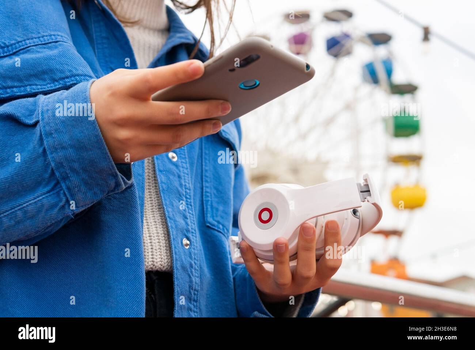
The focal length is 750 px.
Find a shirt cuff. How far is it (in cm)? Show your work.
Position in the image: (80, 147)
Edge pixels: (57, 93), (101, 197)
Size in pixels = √((101 - 57)² + (197 - 93)²) = 113 px
Actual size ≈ 9.4 cm
Depth = focal length · actual size / size in pixels = 750 · 9.4 / 113 = 62.4 cm
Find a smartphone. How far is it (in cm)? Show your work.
Position in the image: (244, 78)
Edge pixels: (151, 98), (308, 63)
Size in pixels = √((308 - 151)² + (98 - 63)²) = 161 px
Actual size ≈ 13.8 cm
Depth = focal length · actual size / size in pixels = 750 · 13.8 / 161 = 64.3 cm
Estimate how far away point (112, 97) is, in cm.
60.1
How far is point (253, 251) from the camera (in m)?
0.725
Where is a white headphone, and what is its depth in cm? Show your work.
Position in the image: (302, 208)
Edge pixels: (229, 238), (379, 201)
Size in pixels = √((379 - 229)² + (238 - 201)²) = 154 px
Actual size ≈ 14.6 cm
Depth = focal length · actual size / size in pixels = 750 · 14.6 / 154 = 71.1 cm
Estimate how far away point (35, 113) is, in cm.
63.3
